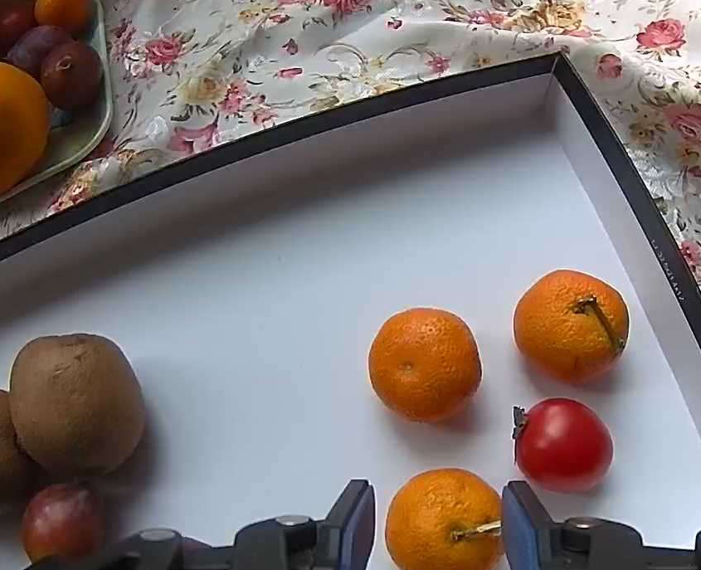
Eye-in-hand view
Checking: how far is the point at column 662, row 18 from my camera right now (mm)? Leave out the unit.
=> 276
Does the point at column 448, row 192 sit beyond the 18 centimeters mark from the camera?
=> Yes
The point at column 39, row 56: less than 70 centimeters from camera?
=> Yes
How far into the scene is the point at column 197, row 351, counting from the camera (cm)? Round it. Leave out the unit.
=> 25
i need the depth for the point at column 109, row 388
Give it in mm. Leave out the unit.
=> 215
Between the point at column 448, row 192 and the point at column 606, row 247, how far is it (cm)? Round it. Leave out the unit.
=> 7
